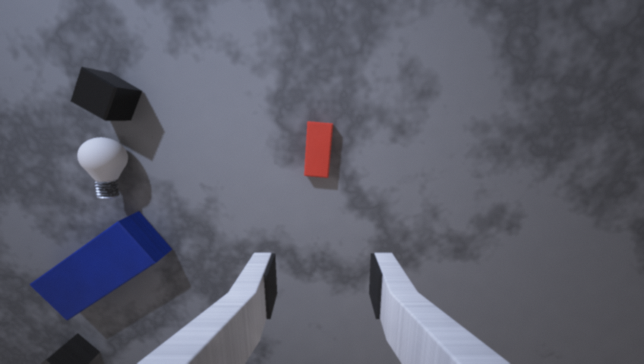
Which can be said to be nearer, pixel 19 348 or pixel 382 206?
pixel 382 206

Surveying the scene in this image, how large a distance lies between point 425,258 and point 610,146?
195 mm

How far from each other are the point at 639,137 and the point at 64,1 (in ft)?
1.70

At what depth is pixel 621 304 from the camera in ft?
0.88

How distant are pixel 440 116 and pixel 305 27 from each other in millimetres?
142

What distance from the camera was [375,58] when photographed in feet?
0.72

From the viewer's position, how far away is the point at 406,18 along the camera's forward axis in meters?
0.21

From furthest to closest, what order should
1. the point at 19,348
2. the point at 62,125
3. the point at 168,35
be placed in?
the point at 19,348, the point at 62,125, the point at 168,35

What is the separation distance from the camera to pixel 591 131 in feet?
0.75

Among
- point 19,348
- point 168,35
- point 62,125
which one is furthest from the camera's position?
point 19,348

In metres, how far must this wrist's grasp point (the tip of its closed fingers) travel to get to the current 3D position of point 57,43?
0.31

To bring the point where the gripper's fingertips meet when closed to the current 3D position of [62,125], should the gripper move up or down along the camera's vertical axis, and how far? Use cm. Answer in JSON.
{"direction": "up", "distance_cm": 9.8}

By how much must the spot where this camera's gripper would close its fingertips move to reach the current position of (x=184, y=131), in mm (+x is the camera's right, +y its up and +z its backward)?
(-131, 92, -117)

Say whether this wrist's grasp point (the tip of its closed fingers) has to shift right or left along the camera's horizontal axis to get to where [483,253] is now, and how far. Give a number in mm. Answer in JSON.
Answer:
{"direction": "right", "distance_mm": 166}

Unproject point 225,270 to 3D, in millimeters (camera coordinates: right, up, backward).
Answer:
(-105, -96, -275)

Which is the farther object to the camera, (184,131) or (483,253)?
(483,253)

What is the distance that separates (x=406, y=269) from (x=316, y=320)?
118 millimetres

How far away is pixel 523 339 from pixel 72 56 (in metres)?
0.54

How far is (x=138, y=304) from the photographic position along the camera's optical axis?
28.9 centimetres

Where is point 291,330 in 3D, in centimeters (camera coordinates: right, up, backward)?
(-3.6, -17.2, -29.2)

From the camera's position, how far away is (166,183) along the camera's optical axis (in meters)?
0.25

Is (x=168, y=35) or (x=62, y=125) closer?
(x=168, y=35)

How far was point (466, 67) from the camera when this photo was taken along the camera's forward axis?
21.8 centimetres

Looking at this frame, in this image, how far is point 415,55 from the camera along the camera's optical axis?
0.710 feet

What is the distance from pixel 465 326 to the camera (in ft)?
0.93

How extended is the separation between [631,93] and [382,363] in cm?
36.2

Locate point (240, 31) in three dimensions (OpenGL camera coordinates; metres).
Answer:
(-0.070, 0.130, -0.216)
